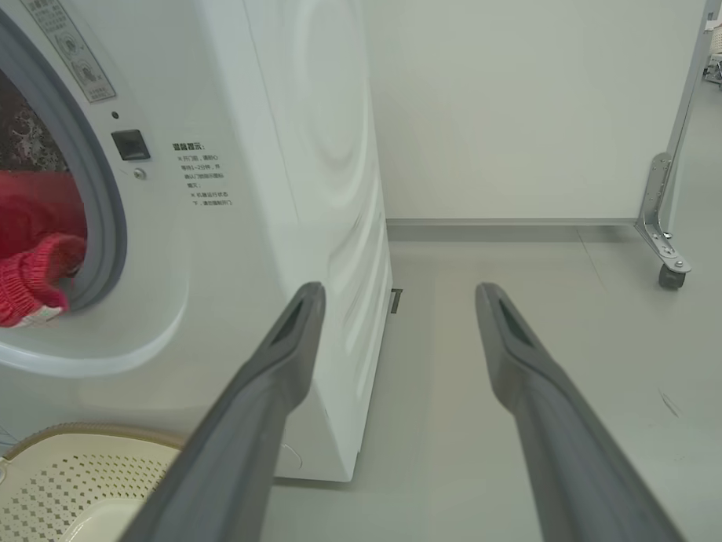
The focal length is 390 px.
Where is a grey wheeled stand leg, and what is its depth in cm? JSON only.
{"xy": [676, 268], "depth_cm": 77.5}
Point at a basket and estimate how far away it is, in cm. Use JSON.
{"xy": [83, 470], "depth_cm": 51.7}
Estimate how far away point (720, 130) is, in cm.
166.0
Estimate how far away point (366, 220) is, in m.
0.627
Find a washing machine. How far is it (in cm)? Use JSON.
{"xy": [170, 87], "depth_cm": 24.1}
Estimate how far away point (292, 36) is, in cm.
32.8
